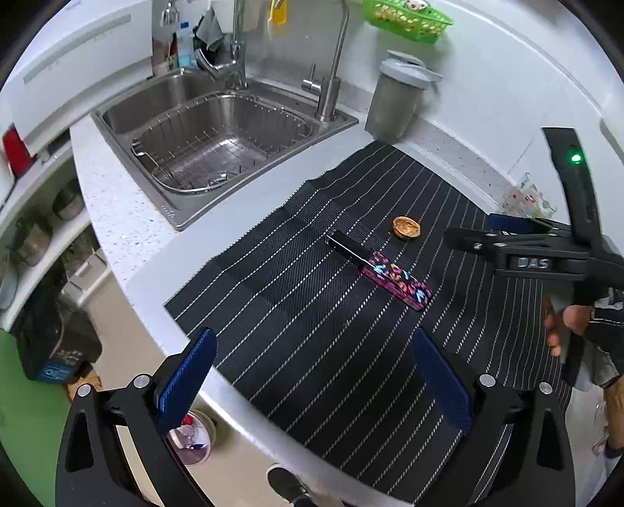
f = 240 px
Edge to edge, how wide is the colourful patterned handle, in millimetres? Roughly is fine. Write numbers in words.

Twenty-six millimetres.

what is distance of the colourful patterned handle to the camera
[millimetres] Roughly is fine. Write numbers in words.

Two hundred twenty-nine millimetres.

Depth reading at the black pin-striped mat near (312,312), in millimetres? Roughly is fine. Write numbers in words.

Two hundred twenty-one millimetres.

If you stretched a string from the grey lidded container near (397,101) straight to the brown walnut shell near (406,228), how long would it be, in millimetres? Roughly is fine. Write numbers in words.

Two hundred thirty-seven millimetres.

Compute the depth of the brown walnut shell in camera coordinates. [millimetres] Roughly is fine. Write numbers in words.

Two hundred seventy millimetres.

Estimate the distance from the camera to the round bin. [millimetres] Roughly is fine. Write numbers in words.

Six hundred twenty-four millimetres.

